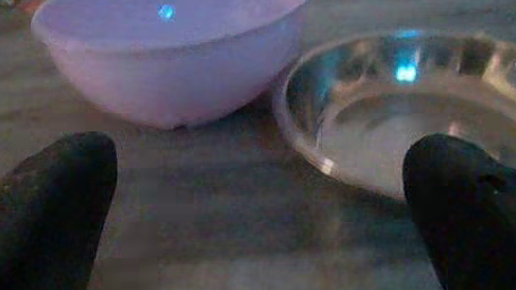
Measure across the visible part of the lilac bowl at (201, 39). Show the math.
Real size ≈ 12.0 cm
Endpoints: (52, 58), (301, 27)
Size in the image = √((301 - 52)² + (58 - 27)²) = 251 px
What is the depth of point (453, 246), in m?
0.081
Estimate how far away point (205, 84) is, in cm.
20.9
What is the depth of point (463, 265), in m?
0.078
